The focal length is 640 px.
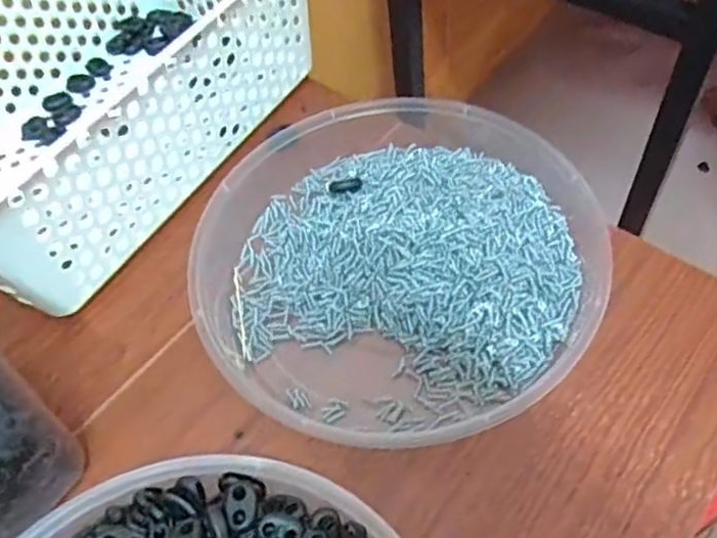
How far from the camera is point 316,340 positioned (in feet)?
1.224

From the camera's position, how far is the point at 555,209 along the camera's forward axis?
0.393m

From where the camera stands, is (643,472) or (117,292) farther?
(117,292)

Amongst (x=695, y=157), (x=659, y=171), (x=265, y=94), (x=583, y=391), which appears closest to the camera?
(x=583, y=391)

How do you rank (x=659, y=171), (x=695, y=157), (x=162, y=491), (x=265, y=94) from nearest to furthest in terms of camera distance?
(x=162, y=491) < (x=265, y=94) < (x=659, y=171) < (x=695, y=157)

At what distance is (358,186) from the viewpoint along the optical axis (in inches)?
16.58

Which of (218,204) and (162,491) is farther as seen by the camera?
(218,204)

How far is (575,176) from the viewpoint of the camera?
38.2 centimetres

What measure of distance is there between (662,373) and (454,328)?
0.383 ft

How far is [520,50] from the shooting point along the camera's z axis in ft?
3.778

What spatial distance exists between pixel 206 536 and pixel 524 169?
28.2 cm

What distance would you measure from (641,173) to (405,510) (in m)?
0.521

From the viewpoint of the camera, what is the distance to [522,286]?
0.356 metres

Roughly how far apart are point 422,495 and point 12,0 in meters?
0.446

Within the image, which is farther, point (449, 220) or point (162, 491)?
point (449, 220)

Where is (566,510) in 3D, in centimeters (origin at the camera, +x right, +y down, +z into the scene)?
(10.2, 11.8, 30.9)

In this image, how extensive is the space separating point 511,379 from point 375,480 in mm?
89

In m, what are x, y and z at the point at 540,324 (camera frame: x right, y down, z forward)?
(0.101, 0.031, 0.352)

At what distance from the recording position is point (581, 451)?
327mm

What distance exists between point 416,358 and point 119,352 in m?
0.175

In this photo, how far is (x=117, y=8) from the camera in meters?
0.545

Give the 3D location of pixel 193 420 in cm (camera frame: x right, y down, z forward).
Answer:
(-9.0, 8.3, 35.8)

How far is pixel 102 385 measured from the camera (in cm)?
37.5
